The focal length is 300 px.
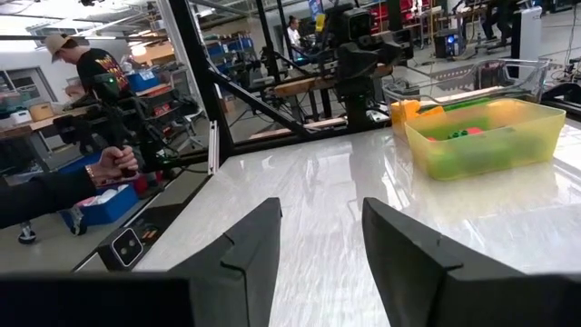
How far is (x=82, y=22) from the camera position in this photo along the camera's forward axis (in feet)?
14.142

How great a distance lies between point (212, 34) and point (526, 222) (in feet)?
14.405

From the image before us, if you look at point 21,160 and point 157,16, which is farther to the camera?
point 157,16

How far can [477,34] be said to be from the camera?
4146mm

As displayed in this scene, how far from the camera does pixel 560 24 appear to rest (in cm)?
332.1

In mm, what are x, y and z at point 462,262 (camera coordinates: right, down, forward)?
(36, 20, 61)

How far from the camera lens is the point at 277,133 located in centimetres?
86.4

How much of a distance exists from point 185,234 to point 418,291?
460 mm

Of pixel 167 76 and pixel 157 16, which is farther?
pixel 157 16

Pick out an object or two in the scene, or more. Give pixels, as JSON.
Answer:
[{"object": "person", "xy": [86, 77]}]

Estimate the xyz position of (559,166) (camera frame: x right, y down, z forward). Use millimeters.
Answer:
(369, 4, 400)

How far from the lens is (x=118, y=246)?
40.5 centimetres

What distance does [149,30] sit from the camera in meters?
4.549

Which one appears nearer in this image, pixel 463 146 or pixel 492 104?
pixel 463 146

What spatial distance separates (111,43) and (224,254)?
5361mm

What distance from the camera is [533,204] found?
0.343 meters

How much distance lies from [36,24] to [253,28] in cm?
306.4

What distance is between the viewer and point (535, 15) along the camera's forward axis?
1999 mm
